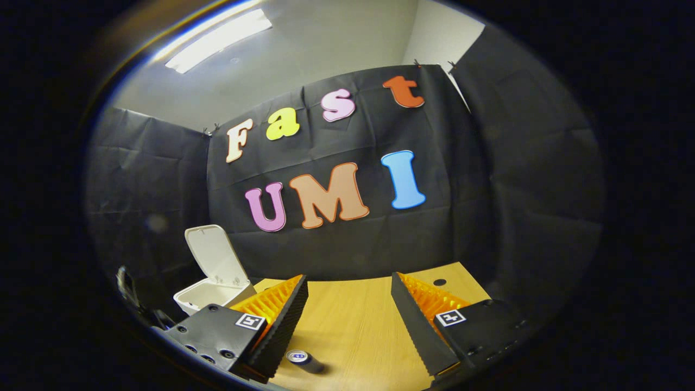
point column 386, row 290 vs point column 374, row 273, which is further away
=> Point column 374, row 273 lies farther out.
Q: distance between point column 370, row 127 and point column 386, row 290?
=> Just about 881mm.
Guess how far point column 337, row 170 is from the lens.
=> 852mm.
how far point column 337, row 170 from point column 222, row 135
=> Around 1127mm, point to point.
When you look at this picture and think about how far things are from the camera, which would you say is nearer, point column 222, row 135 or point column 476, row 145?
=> Point column 476, row 145 sits closer.
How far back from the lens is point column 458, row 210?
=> Its depth is about 730mm.
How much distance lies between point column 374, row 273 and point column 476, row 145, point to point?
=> Straight line: 941mm.
